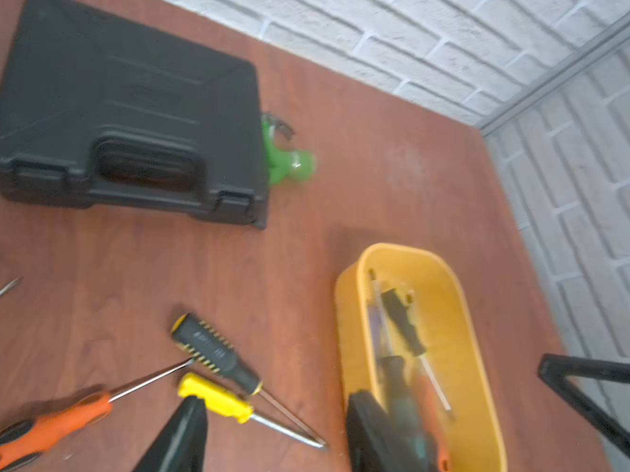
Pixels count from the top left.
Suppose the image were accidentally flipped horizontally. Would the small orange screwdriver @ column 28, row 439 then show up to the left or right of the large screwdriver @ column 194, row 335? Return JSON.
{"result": "right"}

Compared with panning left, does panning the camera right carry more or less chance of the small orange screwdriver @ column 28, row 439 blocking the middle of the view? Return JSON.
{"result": "less"}

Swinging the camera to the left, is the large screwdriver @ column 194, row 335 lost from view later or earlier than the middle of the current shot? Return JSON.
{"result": "later"}

